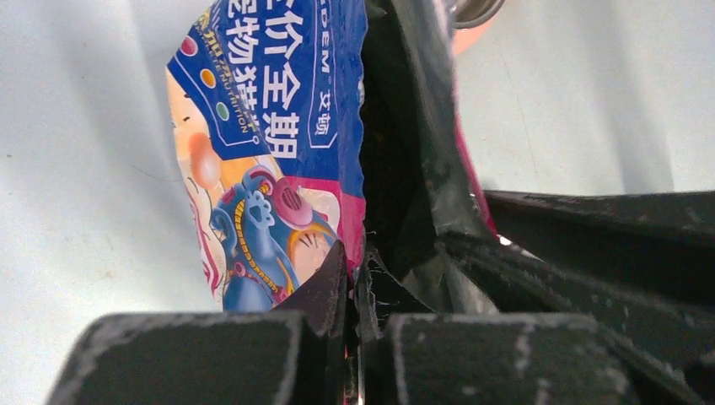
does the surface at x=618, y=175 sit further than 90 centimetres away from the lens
No
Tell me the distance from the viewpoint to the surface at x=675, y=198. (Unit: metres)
Approximately 0.092 metres
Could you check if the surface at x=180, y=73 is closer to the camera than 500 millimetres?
Yes
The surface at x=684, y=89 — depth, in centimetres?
Approximately 53.7 centimetres
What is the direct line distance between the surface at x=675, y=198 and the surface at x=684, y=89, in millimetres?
Approximately 624 millimetres
